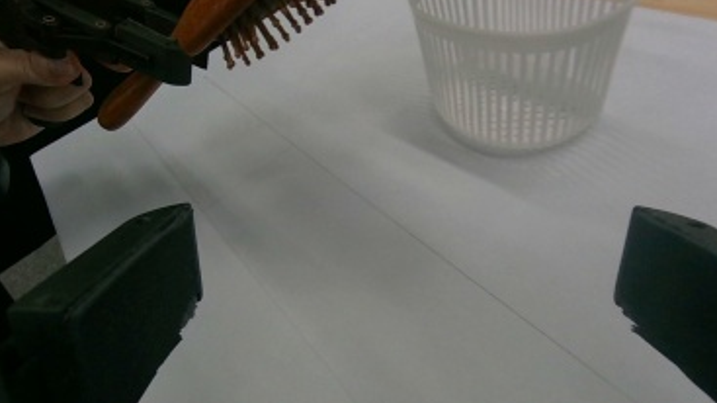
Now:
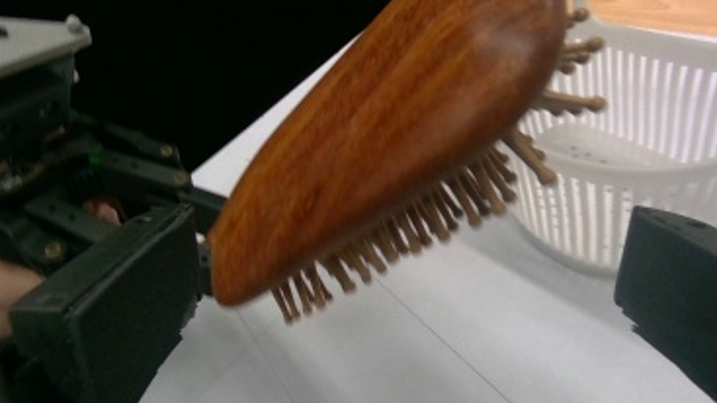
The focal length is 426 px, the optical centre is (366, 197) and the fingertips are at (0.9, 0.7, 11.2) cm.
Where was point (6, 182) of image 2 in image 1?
out of view
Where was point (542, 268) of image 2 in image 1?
[454, 152]
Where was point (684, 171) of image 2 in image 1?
[557, 33]
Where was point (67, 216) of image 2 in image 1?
[56, 4]
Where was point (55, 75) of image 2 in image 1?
out of view
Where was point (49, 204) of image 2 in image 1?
out of view
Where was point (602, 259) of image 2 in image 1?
[495, 139]
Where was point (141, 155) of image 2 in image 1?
out of view
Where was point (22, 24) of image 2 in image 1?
out of view
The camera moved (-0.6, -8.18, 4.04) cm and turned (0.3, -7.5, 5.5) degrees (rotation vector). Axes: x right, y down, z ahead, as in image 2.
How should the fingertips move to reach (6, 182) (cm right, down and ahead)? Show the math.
Match in image 1: out of view, so can't triangulate
Depth by eye ≈ 16.8 cm
Right of the camera = (x - centre x) × depth / focal length = (6 - 366) × 16.8 / 426 = -14.2 cm
Down from the camera = (y - centre y) × depth / focal length = (182 - 197) × 16.8 / 426 = -0.6 cm
From the fingertips = (right, down, depth) - fingertips = (-14.2, -0.6, 16.8) - (0.9, 0.7, 11.2) = (-15.1, -1.3, 5.6) cm
Between the fingers? no
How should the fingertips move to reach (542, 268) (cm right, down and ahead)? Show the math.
Match in image 1: (454, 152)
Lens distortion: small
Corrected for the turn = (454, 152) rotated by (-0.3, 7.5, -5.5) degrees = (509, 141)
Parallax in y = 141 - 268 = -127 px
Pixels from centre = 141 - 197 = -56 px
Depth = (focal length × move down - pixels from centre × move ahead) / parallax = (426 × (-8.18) - (-56) × 4.04) / (-127) = (-3484.68 - (-226.24)) / (-127) = -3258.44 / (-127) = 25.7 cm
Right of the camera = (x - centre x) × depth / focal length = (542 - 366) × 25.7 / 426 = 10.6 cm
Down from the camera = (y - centre y) × depth / focal length = (268 - 197) × 25.7 / 426 = 4.3 cm
From the fingertips = (right, down, depth) - fingertips = (10.6, 4.3, 25.7) - (0.9, 0.7, 11.2) = (9.7, 3.6, 14.5) cm
Between the fingers? no
